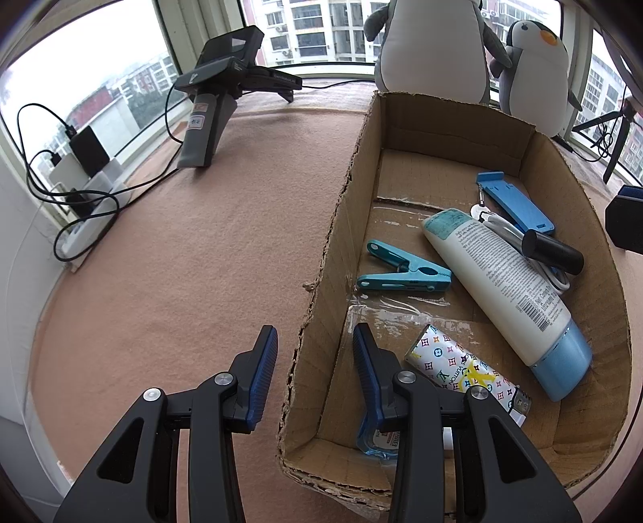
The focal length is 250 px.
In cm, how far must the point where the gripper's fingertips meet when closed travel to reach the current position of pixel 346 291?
3.2

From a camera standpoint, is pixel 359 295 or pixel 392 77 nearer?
pixel 359 295

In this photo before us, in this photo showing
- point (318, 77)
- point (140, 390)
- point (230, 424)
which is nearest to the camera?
point (230, 424)

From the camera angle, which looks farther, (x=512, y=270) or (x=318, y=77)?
(x=318, y=77)

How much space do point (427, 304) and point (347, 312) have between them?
48mm

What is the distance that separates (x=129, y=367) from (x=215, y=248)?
123mm

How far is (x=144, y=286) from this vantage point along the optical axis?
182mm

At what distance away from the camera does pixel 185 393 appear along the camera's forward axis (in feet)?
0.24

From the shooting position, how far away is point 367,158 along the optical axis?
0.15 meters

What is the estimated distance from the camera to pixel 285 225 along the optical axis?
195 millimetres

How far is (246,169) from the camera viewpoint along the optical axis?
0.795ft

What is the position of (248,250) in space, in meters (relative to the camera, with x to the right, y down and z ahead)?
(-0.050, -0.018, 0.186)

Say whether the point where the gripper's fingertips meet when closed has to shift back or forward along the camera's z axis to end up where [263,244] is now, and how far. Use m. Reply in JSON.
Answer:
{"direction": "forward", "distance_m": 0.057}

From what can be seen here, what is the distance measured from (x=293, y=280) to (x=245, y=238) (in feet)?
0.20

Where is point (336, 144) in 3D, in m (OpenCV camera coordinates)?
(0.025, -0.142, 0.244)

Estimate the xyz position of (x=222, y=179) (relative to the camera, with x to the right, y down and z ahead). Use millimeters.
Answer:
(-98, -103, 242)

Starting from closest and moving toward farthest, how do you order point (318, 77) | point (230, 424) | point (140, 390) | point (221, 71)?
1. point (230, 424)
2. point (140, 390)
3. point (221, 71)
4. point (318, 77)

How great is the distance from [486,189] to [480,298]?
112 mm

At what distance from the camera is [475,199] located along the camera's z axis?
6.67 inches

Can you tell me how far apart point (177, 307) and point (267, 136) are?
0.23 metres

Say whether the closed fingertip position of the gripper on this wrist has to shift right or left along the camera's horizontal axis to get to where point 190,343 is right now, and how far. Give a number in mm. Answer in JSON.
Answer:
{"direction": "left", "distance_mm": 83}

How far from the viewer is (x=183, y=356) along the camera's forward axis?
144mm

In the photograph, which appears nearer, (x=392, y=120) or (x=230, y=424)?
(x=230, y=424)

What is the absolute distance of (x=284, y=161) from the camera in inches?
9.42

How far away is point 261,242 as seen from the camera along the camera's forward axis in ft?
0.62

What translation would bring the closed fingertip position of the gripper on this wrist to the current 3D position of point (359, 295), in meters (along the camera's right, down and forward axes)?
(0.028, -0.022, 0.016)

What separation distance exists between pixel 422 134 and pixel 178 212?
257 mm
